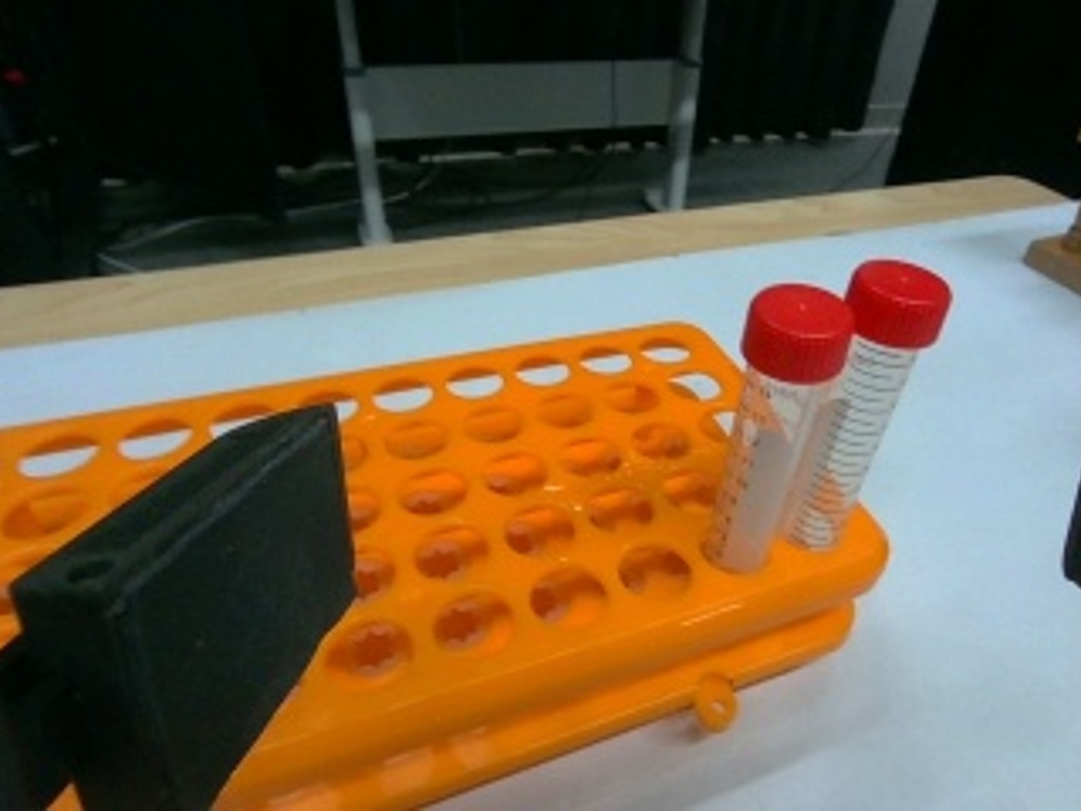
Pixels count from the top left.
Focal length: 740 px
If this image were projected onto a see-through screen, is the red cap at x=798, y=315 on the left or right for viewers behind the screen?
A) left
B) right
A)
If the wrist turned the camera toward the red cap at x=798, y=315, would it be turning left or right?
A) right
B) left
A)
